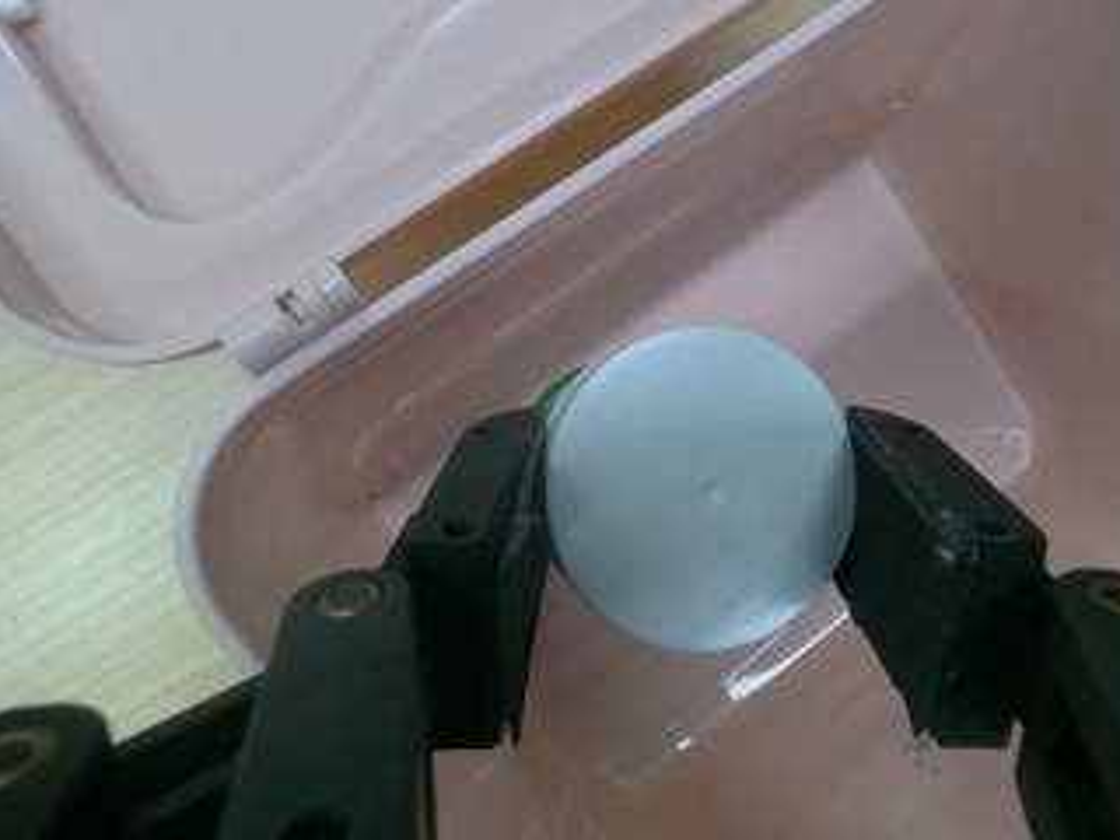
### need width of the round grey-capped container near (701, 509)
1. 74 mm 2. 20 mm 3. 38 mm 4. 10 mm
3

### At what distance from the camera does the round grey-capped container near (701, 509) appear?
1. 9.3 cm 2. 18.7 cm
1

